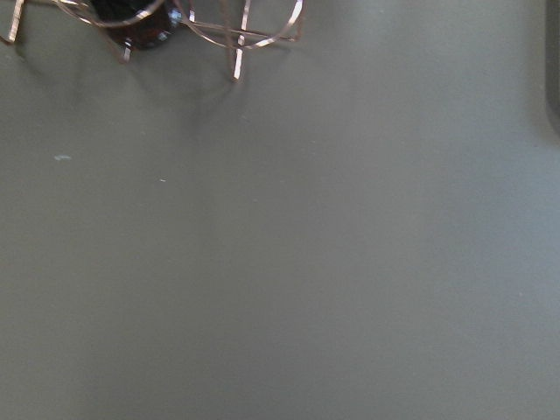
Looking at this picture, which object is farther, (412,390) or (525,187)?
(525,187)

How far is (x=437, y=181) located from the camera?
367 millimetres

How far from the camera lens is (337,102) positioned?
0.370 metres

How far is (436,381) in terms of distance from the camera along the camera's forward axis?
34.9 cm

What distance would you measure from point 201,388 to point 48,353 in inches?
5.11

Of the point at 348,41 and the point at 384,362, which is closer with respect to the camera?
the point at 384,362

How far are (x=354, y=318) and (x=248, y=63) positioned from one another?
0.246 m

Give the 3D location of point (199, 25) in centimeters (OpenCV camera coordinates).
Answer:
(-7.3, -16.8, 36.7)

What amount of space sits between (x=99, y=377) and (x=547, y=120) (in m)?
0.457

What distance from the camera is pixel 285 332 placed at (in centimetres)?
34.7

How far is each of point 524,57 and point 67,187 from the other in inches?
17.08

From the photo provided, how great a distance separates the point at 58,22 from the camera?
366 millimetres

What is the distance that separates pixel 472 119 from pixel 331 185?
146 millimetres

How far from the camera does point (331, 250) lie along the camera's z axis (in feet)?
1.170

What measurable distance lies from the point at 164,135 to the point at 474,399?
0.354 metres

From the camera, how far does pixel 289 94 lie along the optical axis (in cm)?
36.8

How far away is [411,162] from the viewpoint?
1.206 ft

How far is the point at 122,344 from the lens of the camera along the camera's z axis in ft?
1.111

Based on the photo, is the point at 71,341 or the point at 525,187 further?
the point at 525,187

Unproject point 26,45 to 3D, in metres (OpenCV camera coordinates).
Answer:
(-0.227, -0.150, 0.362)

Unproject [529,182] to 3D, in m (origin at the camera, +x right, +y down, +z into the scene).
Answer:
(0.228, -0.027, 0.371)
